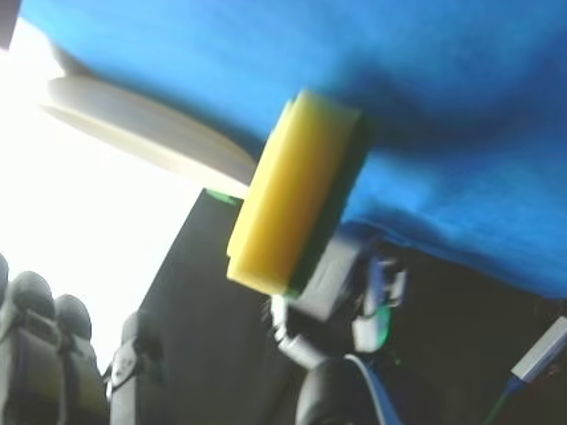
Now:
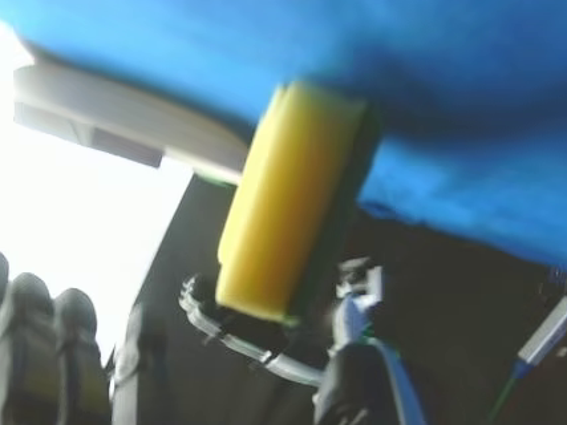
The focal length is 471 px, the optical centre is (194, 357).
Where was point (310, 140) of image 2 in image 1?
[314, 138]
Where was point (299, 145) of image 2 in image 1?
[305, 142]
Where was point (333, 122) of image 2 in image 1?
[334, 125]
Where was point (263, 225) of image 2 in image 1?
[273, 208]
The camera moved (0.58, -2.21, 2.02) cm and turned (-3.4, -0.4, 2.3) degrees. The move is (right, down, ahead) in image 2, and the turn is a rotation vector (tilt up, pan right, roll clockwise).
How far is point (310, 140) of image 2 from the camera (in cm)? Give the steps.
In image 1: (314, 138)
Lens distortion: too large to triangulate
Estimated depth: about 11.8 cm
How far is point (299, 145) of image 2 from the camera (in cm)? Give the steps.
In image 1: (305, 142)
Lens distortion: too large to triangulate
Estimated depth: about 11.9 cm
